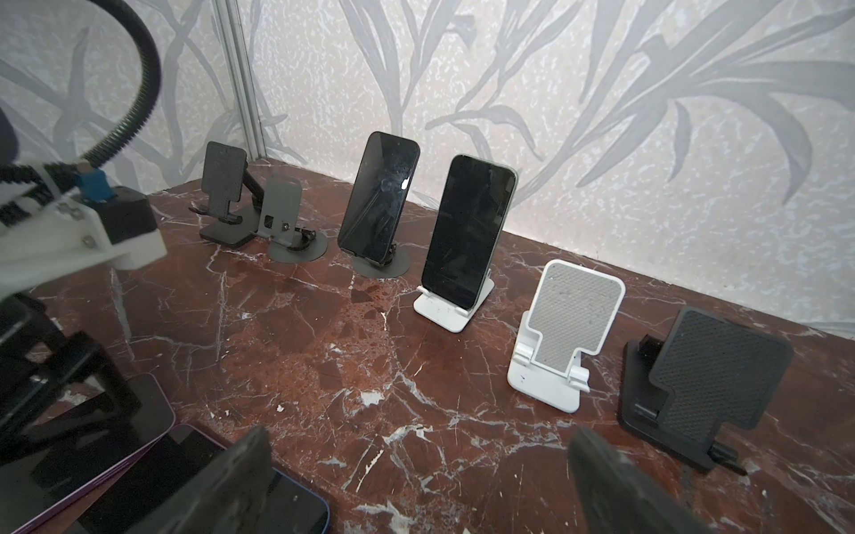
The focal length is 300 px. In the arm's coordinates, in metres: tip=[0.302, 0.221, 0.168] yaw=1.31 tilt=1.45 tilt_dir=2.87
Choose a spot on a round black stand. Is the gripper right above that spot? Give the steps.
Round black stand: pixel (399, 265)
Where the gripper would land: below the picture
Error right in the picture ≈ -0.022 m
Error up in the picture ≈ 0.311 m
Picture right, in the arm's axes = (cos(yaw), sin(yaw)) = (cos(1.31), sin(1.31)) = (0.258, 0.966)
Picture up, in the arm's axes = (-sin(yaw), cos(yaw)) = (-0.966, 0.258)
Move = error right * picture right + error up * picture up = -0.022 * (0.258, 0.966) + 0.311 * (-0.966, 0.258) = (-0.306, 0.059) m
Target = tip + move = (0.302, 0.221) + (-0.306, 0.059) = (-0.004, 0.280) m
Distance to move = sqrt((-0.306)^2 + 0.059^2) = 0.312 m
Lined up (within 0.02 m)? 0.312 >= 0.02, so no
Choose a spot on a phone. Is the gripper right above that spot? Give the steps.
Phone: pixel (479, 182)
Where the gripper would land: below the picture
Error right in the picture ≈ 0.059 m
Error up in the picture ≈ 0.244 m
Picture right, in the arm's axes = (cos(yaw), sin(yaw)) = (cos(1.31), sin(1.31)) = (0.258, 0.966)
Picture up, in the arm's axes = (-sin(yaw), cos(yaw)) = (-0.966, 0.258)
Move = error right * picture right + error up * picture up = 0.059 * (0.258, 0.966) + 0.244 * (-0.966, 0.258) = (-0.220, 0.120) m
Target = tip + move = (0.302, 0.221) + (-0.220, 0.120) = (0.082, 0.341) m
Distance to move = sqrt((-0.220)^2 + 0.120^2) = 0.251 m
Lined up (within 0.02 m)? 0.251 >= 0.02, so no
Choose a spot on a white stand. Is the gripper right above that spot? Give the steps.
White stand: pixel (446, 314)
Where the gripper would land: below the picture
Error right in the picture ≈ 0.040 m
Error up in the picture ≈ 0.216 m
Picture right, in the arm's axes = (cos(yaw), sin(yaw)) = (cos(1.31), sin(1.31)) = (0.258, 0.966)
Picture up, in the arm's axes = (-sin(yaw), cos(yaw)) = (-0.966, 0.258)
Move = error right * picture right + error up * picture up = 0.040 * (0.258, 0.966) + 0.216 * (-0.966, 0.258) = (-0.198, 0.094) m
Target = tip + move = (0.302, 0.221) + (-0.198, 0.094) = (0.104, 0.315) m
Distance to move = sqrt((-0.198)^2 + 0.094^2) = 0.219 m
Lined up (within 0.02 m)? 0.219 >= 0.02, so no
